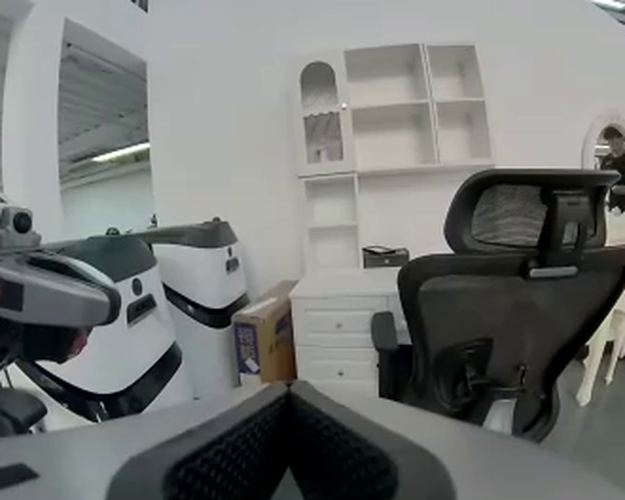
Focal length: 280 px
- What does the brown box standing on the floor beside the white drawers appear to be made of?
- Cardboard
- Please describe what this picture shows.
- The picture shows a room with a black office chair in front of a white desk and shelving unit, a brown box on the floor, and white and black machines to the left.
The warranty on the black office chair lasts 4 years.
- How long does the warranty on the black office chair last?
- The warranty on the black office chair lasts 4 years.
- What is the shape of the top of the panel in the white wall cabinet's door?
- The top of the panel is arched.
- nearer the camera? the spot at pixel <182, 40> or the spot at pixel <330, 105>
- The spot at pixel <330, 105>
- Could you estimate how far the spot at pixel <438, 156> is from the camera? Roughly is fine.
- 130 cm
- Is the chair @ <519, 302> more than 30 cm from where the picture was taken? (Y/N)
- Y
